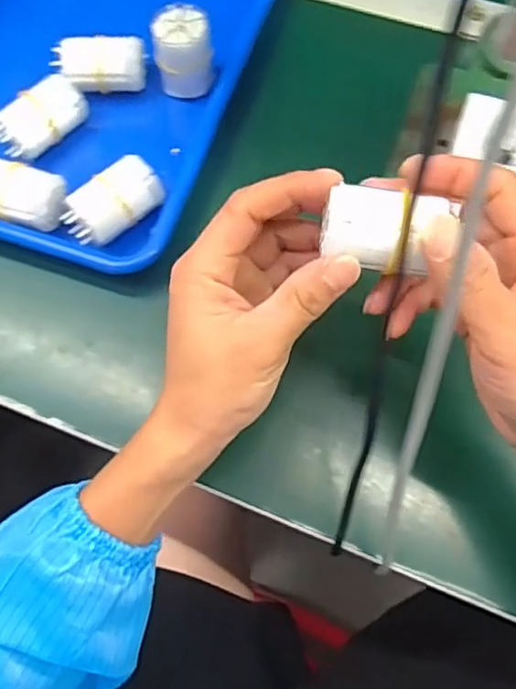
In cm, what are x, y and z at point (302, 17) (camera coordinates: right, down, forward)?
(3.5, -26.4, 49.0)

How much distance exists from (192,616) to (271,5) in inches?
19.63

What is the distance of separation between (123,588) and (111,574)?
0.53 inches

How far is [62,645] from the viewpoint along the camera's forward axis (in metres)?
0.316

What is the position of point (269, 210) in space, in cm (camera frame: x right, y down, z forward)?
(0.5, -6.4, 29.4)

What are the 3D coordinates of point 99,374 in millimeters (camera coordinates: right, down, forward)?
(-104, 18, 410)

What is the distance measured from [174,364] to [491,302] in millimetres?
148

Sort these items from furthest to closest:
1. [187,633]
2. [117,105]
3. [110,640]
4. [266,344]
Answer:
[187,633], [117,105], [110,640], [266,344]

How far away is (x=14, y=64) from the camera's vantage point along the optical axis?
50.4 centimetres

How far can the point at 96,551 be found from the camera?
32.0 centimetres

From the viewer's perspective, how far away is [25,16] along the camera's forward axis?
50.3 cm

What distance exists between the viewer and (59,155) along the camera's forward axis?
0.458 metres

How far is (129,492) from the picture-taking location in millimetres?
321

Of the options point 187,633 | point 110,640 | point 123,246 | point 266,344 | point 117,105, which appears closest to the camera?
point 266,344

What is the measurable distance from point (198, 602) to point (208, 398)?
0.315 m

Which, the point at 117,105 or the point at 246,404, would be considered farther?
the point at 117,105

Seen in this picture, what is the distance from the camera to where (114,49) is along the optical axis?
446 millimetres

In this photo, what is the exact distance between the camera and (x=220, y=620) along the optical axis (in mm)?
548

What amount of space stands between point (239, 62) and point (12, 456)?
0.830 metres

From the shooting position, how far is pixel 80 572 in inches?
12.40

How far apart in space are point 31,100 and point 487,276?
33.1cm

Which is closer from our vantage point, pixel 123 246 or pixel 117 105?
pixel 123 246
